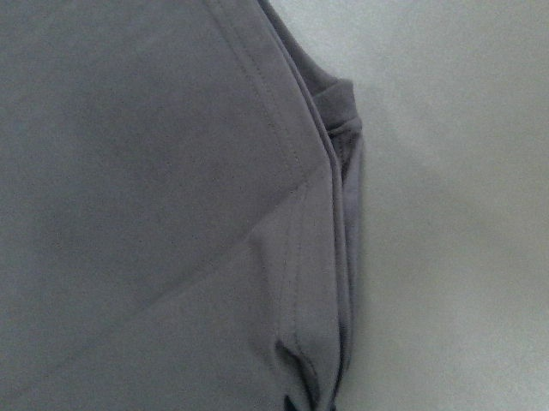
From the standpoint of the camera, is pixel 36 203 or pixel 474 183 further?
pixel 36 203

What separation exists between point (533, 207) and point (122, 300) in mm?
224

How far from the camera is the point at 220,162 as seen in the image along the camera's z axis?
0.218 meters

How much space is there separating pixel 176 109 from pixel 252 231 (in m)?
0.080

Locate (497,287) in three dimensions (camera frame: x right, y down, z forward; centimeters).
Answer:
(10.4, 3.9, 18.7)

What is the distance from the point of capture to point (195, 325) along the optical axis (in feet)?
0.717

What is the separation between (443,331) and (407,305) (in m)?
0.021

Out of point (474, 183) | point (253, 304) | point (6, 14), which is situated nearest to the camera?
point (474, 183)

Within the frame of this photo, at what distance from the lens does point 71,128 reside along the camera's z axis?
0.783 ft

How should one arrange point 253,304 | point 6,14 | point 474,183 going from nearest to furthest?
point 474,183 → point 253,304 → point 6,14

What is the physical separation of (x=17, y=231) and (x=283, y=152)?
0.586 ft

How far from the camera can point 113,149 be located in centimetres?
23.5

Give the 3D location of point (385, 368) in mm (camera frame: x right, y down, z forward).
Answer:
(54, 81, 195)

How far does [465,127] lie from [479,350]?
107 mm

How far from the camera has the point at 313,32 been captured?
0.196m

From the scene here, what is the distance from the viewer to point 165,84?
0.218 metres

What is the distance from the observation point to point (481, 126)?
0.186 m

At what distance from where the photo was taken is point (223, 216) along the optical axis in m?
0.220

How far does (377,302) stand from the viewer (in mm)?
194

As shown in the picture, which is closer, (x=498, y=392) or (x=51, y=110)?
(x=498, y=392)

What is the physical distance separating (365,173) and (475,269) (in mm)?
69

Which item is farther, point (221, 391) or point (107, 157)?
point (107, 157)

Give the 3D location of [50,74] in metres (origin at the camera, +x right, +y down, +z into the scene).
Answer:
(-0.134, -0.078, 0.235)
